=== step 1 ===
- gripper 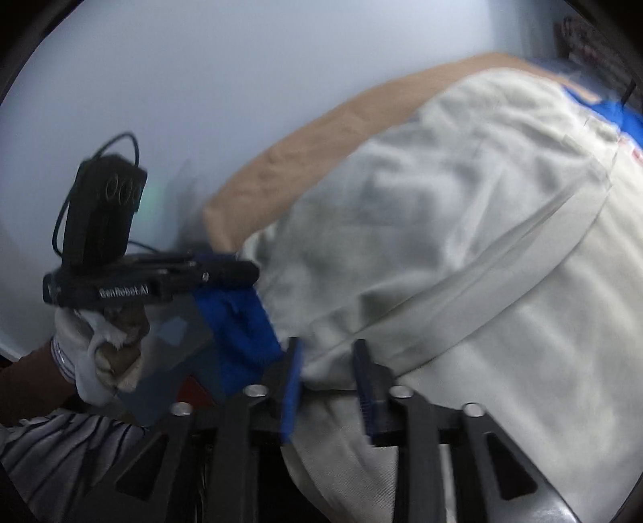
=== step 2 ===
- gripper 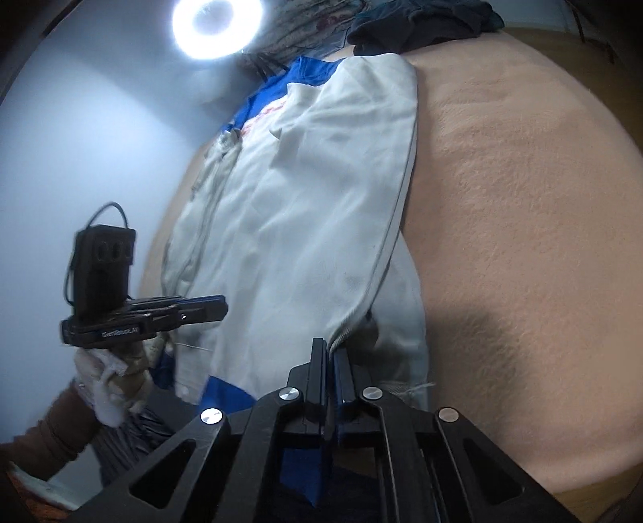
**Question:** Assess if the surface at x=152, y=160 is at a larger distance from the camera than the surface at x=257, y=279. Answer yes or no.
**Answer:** Yes.

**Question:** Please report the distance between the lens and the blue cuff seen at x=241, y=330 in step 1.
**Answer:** About 14.2 centimetres.

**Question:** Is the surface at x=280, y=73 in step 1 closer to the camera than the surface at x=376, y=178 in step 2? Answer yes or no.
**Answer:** No.

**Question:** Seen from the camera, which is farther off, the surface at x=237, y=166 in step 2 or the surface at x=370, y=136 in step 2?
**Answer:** The surface at x=237, y=166 in step 2.

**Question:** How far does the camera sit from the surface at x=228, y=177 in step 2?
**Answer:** About 34.9 centimetres.

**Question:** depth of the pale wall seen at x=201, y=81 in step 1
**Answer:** About 20.7 centimetres.

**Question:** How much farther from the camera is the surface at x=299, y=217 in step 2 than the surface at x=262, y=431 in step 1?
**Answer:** 13.7 centimetres.

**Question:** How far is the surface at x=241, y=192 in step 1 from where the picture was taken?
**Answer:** About 27.1 centimetres.

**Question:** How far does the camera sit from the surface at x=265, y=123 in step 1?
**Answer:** About 29.9 centimetres.

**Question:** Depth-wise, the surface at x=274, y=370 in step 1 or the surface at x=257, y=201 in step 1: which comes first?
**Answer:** The surface at x=274, y=370 in step 1.

